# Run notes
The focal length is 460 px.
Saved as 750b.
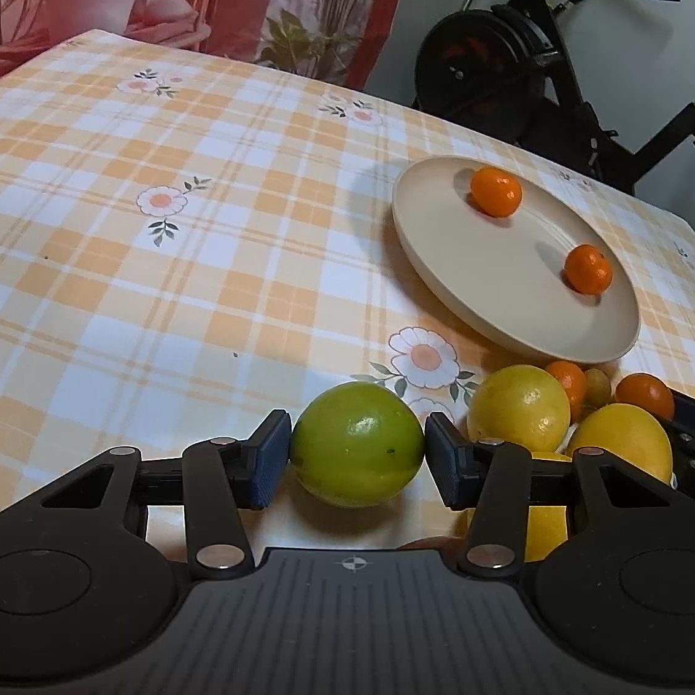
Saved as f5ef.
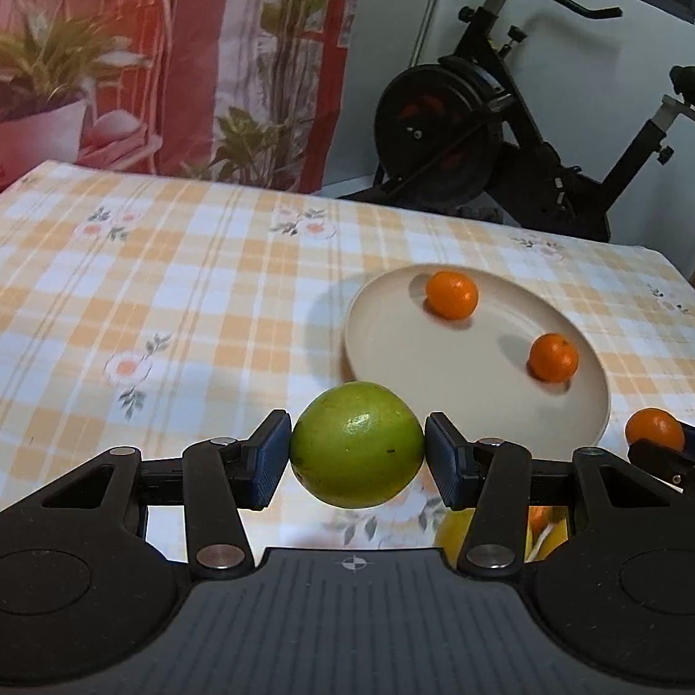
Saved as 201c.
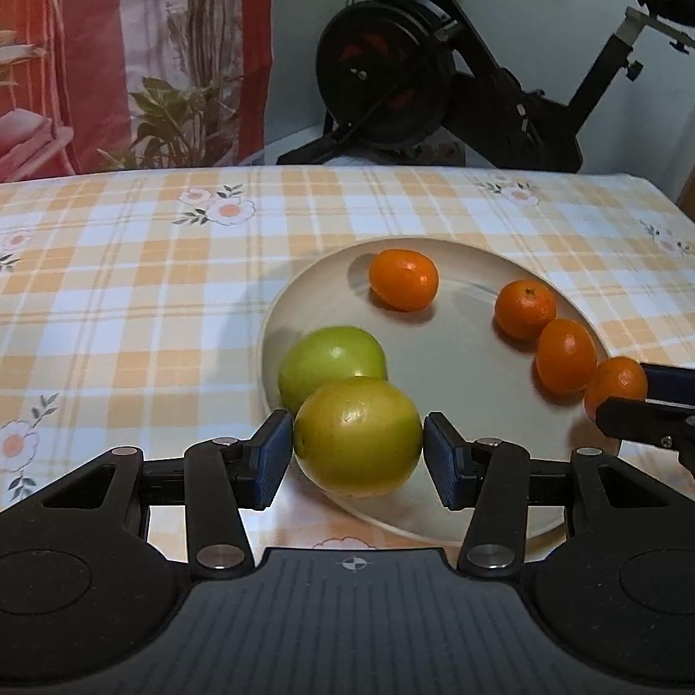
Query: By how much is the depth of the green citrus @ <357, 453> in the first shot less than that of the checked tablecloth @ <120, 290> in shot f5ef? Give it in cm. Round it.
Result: 18
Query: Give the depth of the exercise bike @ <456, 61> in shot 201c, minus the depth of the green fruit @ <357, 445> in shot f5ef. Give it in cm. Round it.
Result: 98
